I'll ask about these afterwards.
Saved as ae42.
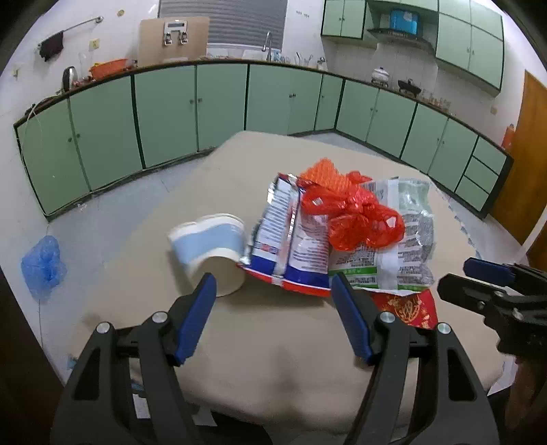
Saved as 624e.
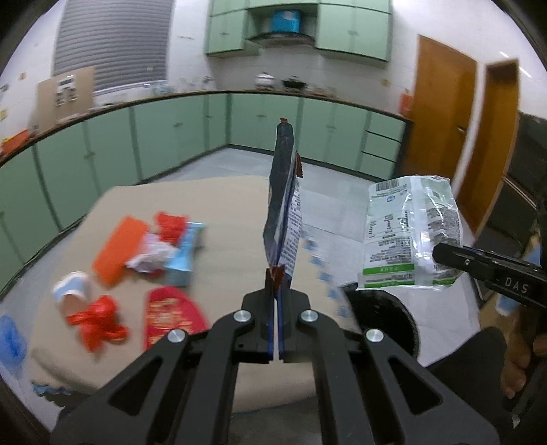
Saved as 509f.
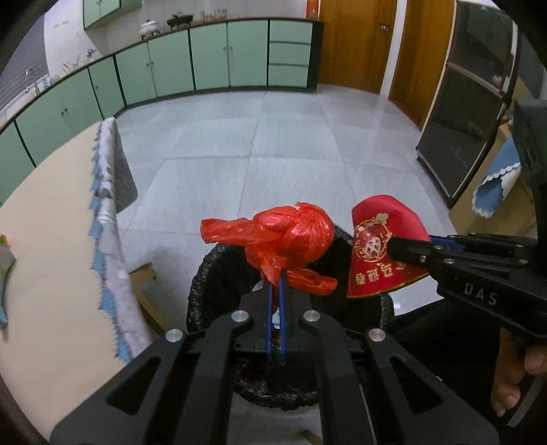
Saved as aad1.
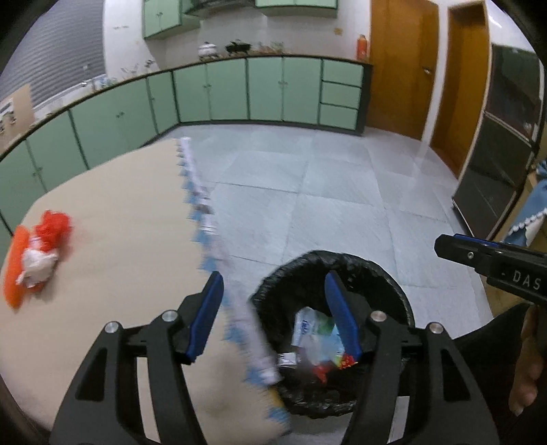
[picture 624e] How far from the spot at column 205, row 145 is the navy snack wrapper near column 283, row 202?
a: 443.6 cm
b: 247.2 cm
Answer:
b: 247.2 cm
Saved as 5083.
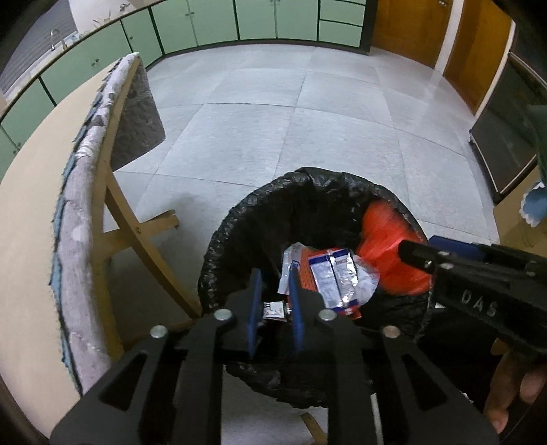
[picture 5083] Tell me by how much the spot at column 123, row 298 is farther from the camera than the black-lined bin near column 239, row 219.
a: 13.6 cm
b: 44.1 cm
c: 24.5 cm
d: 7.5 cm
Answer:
c: 24.5 cm
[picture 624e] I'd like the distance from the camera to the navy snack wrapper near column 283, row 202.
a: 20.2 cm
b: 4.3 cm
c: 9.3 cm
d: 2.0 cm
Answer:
c: 9.3 cm
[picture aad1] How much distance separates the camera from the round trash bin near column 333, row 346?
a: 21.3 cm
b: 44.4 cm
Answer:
b: 44.4 cm
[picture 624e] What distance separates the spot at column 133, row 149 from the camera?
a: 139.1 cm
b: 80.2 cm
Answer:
a: 139.1 cm
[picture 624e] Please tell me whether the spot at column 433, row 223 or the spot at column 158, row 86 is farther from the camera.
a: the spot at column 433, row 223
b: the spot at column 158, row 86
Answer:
b: the spot at column 158, row 86
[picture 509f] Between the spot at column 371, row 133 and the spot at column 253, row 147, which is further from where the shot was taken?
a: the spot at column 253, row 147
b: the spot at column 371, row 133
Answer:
b: the spot at column 371, row 133
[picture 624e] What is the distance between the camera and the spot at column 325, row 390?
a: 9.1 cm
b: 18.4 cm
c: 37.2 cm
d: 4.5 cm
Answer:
d: 4.5 cm
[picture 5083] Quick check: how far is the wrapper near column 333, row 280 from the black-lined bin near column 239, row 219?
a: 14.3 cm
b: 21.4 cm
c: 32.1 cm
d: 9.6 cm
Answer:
b: 21.4 cm
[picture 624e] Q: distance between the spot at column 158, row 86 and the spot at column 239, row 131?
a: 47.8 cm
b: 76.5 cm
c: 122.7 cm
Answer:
c: 122.7 cm
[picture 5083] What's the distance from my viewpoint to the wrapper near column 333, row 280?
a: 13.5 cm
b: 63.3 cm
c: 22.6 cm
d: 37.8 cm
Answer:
d: 37.8 cm
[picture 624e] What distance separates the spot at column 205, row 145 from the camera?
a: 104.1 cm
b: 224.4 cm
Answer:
b: 224.4 cm
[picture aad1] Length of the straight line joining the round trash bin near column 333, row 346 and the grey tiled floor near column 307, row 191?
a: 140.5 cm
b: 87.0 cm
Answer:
b: 87.0 cm
